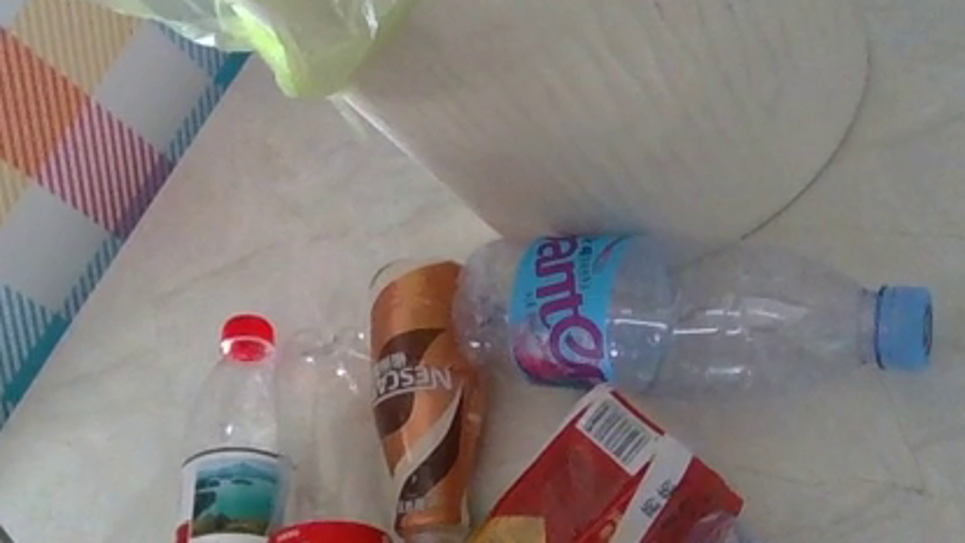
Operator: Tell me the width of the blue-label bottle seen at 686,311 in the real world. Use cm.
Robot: 5.9 centimetres
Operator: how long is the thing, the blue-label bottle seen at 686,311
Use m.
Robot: 0.193 metres
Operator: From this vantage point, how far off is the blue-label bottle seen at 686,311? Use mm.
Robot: 378 millimetres
